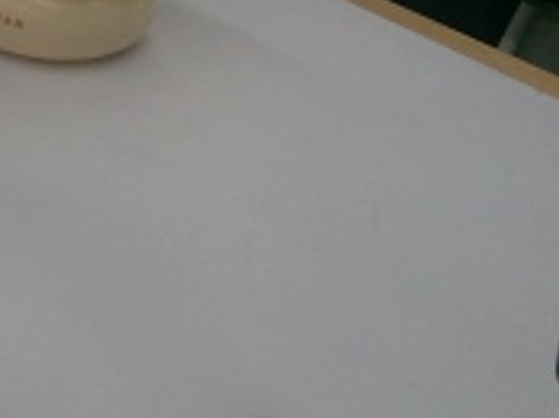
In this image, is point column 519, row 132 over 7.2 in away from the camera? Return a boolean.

True

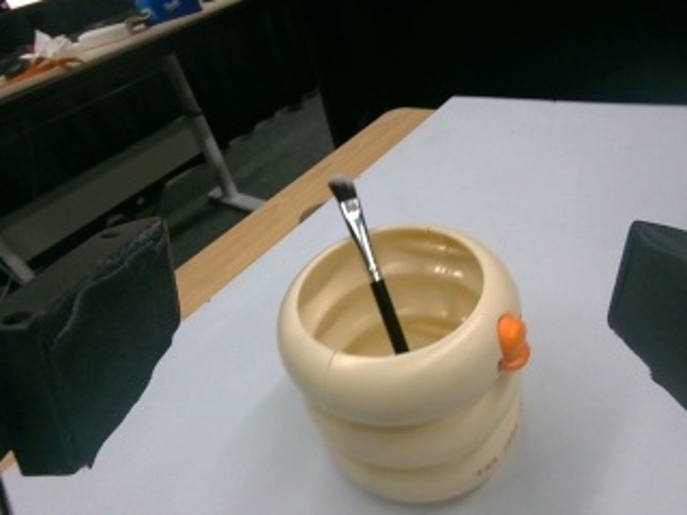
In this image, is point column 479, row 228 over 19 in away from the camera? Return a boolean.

False

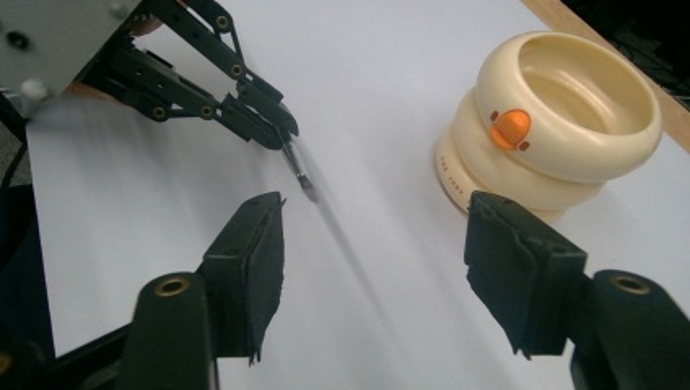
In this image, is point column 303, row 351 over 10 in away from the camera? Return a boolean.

False

